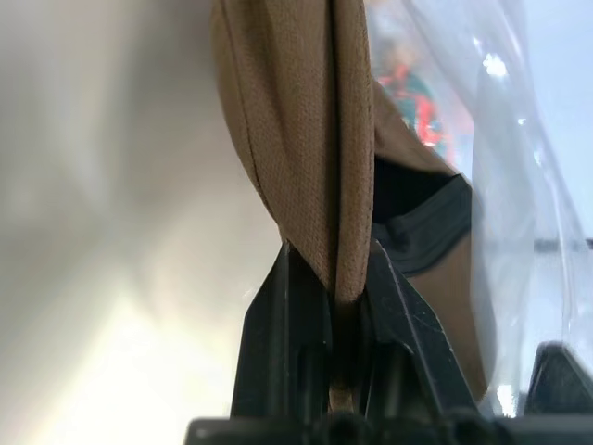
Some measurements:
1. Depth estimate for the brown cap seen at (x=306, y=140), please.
6.8 cm
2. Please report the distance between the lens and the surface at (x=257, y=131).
7.3 cm
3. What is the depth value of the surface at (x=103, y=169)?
12.9 cm
